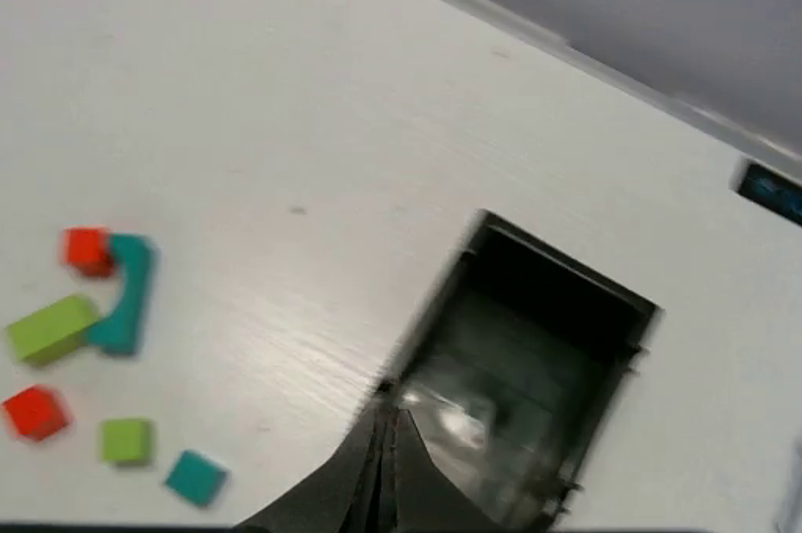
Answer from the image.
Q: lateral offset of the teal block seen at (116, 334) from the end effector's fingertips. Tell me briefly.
Maybe 7.2 inches to the left.
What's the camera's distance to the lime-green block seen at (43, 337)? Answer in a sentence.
It's about 15.0 inches away.
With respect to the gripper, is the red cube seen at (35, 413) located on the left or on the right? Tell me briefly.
Left.
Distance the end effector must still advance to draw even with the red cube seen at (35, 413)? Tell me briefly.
4.8 inches along the approach axis.
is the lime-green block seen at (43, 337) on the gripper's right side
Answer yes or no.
no
